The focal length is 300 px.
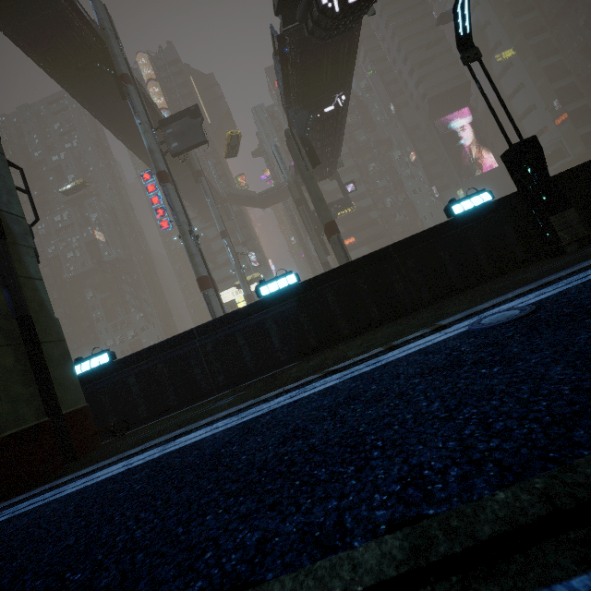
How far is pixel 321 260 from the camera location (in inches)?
1478

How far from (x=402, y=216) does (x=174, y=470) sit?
6672 cm

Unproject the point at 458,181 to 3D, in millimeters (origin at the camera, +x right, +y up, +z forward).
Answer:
(33542, 23470, 60812)

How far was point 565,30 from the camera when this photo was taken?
239 ft

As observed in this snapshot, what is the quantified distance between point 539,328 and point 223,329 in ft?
22.9

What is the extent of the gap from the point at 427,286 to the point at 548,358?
20.3 feet

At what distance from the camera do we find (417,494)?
130cm

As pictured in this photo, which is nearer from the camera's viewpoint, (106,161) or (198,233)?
(198,233)

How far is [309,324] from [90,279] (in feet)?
250

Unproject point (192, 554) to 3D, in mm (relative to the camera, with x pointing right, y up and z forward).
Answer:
(-537, -1351, 1541)

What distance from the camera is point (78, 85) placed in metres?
27.3

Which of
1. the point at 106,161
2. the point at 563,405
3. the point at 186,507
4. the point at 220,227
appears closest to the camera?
the point at 563,405

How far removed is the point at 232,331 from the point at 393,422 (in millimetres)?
6592

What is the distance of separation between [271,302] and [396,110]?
251ft

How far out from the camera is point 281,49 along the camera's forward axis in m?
19.2

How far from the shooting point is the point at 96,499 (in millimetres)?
3211

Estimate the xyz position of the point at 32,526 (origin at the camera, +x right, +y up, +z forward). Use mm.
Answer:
(-2820, -2483, 3172)

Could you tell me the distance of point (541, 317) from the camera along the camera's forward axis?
306 centimetres

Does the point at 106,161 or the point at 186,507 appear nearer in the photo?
the point at 186,507

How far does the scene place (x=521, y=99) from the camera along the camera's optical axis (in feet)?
234

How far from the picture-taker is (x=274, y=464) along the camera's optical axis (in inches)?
87.4

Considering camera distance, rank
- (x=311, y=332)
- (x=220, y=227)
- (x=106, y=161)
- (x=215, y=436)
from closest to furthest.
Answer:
(x=215, y=436) < (x=311, y=332) < (x=220, y=227) < (x=106, y=161)

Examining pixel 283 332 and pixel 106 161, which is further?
pixel 106 161
